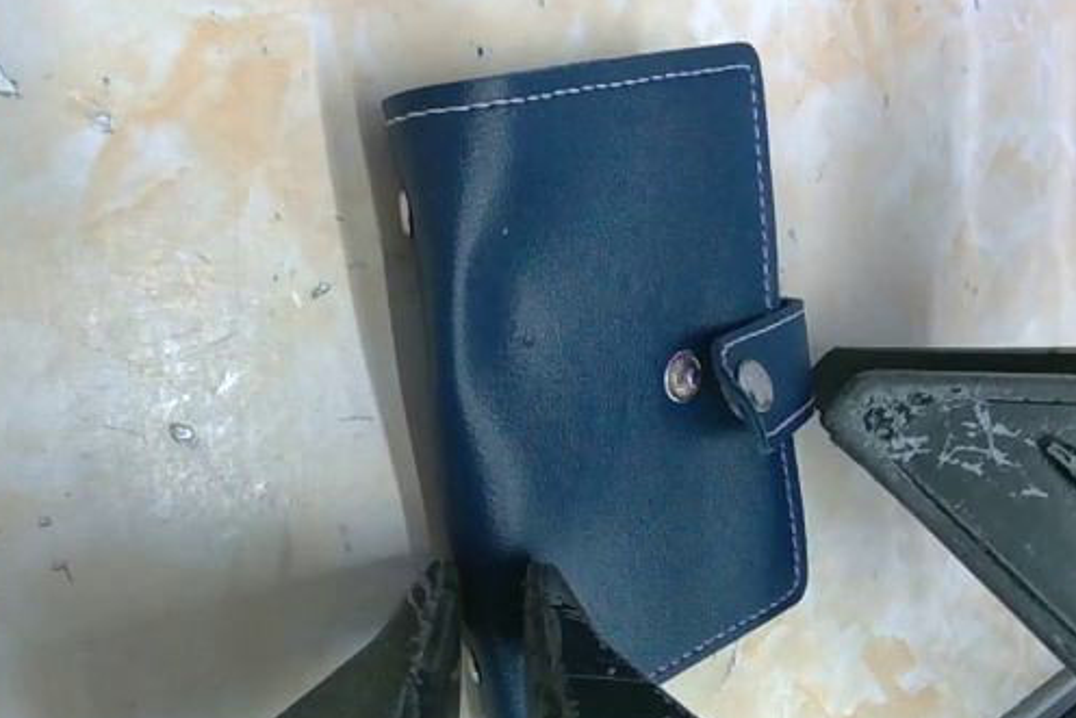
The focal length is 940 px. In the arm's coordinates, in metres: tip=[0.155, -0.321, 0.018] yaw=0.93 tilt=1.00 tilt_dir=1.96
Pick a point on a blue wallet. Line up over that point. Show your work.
Blue wallet: pixel (619, 332)
Going straight down, the gripper lands at: (489, 586)
Gap right in the picture ≈ 0.016 m
Gap up in the picture ≈ 0.041 m
Picture right, in the arm's axes = (cos(yaw), sin(yaw)) = (cos(0.93), sin(0.93)) = (0.598, 0.802)
Picture up, in the arm's axes = (-sin(yaw), cos(yaw)) = (-0.802, 0.598)
Move = gap right · picture right + gap up · picture up = 0.016 · (0.598, 0.802) + 0.041 · (-0.802, 0.598) = (-0.023, 0.037) m
New position = tip + move = (0.155, -0.321) + (-0.023, 0.037) = (0.132, -0.284) m
Length of the move = √((-0.023)² + 0.037²) = 0.044 m
Lined up before moving (within 0.02 m)? 0.044 ≥ 0.02, so no
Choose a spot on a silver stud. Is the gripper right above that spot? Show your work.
Silver stud: pixel (682, 367)
Going straight down, the gripper lands at: (489, 586)
Gap right in the picture ≈ 0.030 m
Gap up in the picture ≈ 0.035 m
Picture right, in the arm's axes = (cos(yaw), sin(yaw)) = (cos(0.93), sin(0.93)) = (0.598, 0.802)
Picture up, in the arm's axes = (-sin(yaw), cos(yaw)) = (-0.802, 0.598)
Move = gap right · picture right + gap up · picture up = 0.030 · (0.598, 0.802) + 0.035 · (-0.802, 0.598) = (-0.010, 0.045) m
New position = tip + move = (0.155, -0.321) + (-0.010, 0.045) = (0.145, -0.276) m
Length of the move = √((-0.010)² + 0.045²) = 0.046 m
Lined up (within 0.02 m)? 0.046 ≥ 0.02, so no
